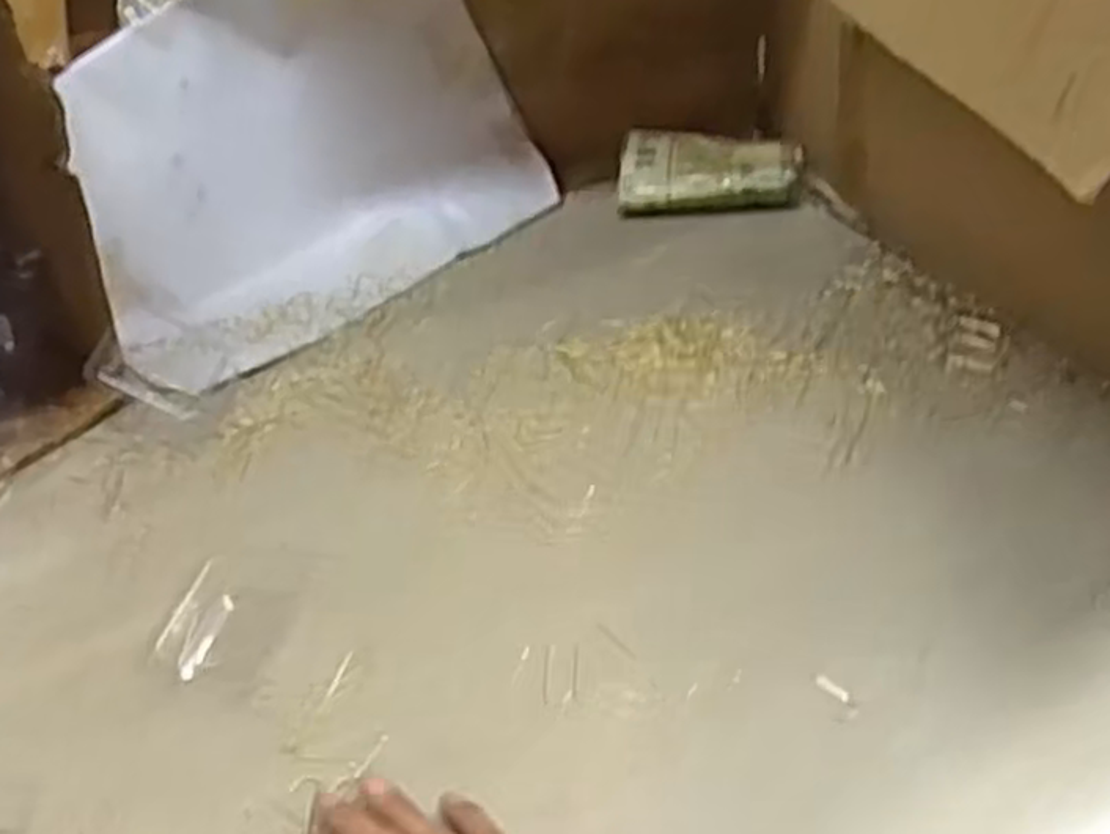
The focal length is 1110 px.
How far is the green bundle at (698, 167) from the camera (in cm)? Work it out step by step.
Edge pixels: (619, 171), (801, 171)
Physical size ~ 15.4 cm
Apparent size = 801 - 619 = 182 px
Depth = focal length * physical size / apparent size = 1110 * 15.4 / 182 = 93.9 cm
